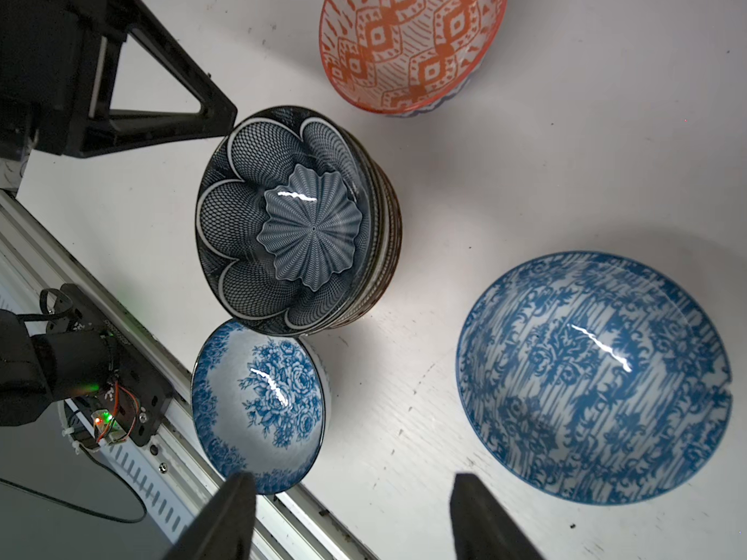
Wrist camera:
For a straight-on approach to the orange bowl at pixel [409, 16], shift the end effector 4.5 cm to the right and 13.2 cm up.
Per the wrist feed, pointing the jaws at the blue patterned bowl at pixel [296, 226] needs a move up.
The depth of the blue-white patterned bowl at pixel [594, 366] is 22.0 cm.
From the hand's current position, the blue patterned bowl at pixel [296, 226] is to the left.
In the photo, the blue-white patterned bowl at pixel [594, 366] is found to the right of the gripper.
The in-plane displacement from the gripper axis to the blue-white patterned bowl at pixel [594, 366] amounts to 14.9 cm to the right and 5.1 cm down.
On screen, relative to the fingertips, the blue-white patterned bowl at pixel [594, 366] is higher.
